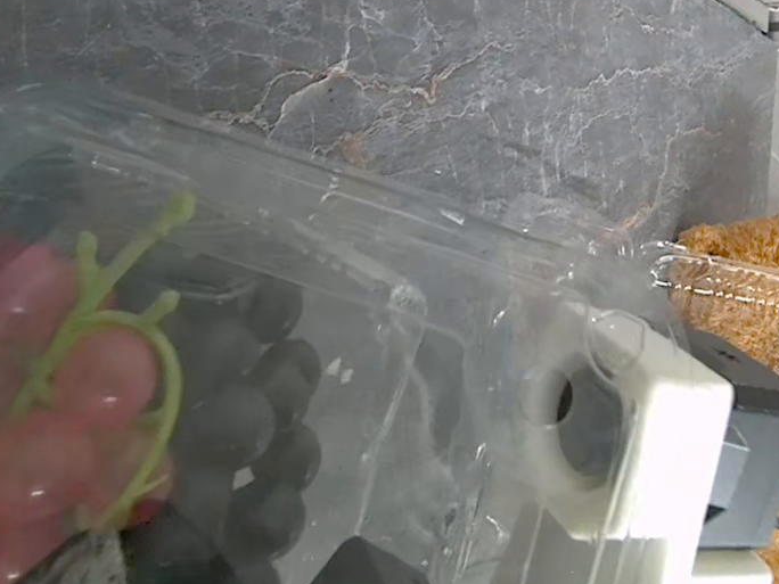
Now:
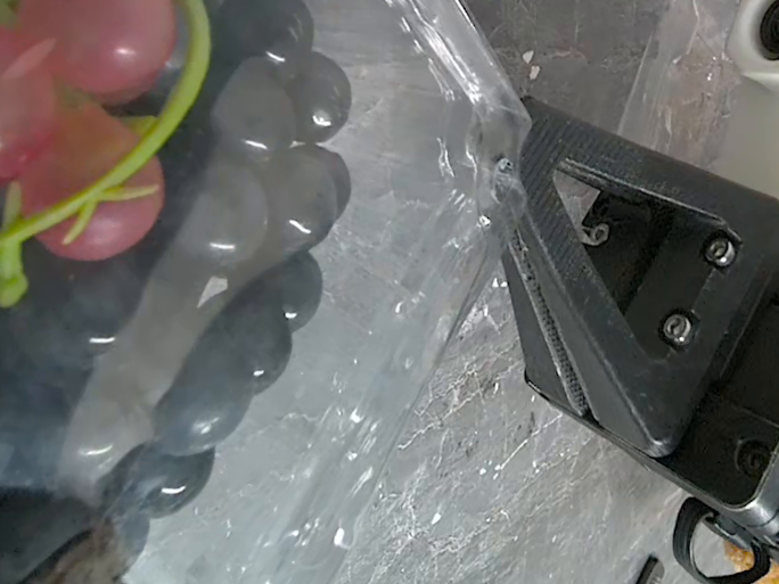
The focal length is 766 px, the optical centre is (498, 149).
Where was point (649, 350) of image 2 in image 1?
moved
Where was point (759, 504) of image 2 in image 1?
moved
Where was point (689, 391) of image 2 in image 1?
moved
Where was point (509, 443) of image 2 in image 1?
out of view
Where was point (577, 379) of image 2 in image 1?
moved
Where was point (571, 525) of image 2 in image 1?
out of view
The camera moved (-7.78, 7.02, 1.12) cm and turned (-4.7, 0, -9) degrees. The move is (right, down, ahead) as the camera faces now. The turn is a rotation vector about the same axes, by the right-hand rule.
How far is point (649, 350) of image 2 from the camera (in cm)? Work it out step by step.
Same point in image 1: it moved, so can't triangulate
Depth ≈ 17.1 cm
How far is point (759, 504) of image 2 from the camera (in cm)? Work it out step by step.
Same point in image 1: it moved, so can't triangulate
Depth ≈ 15.6 cm
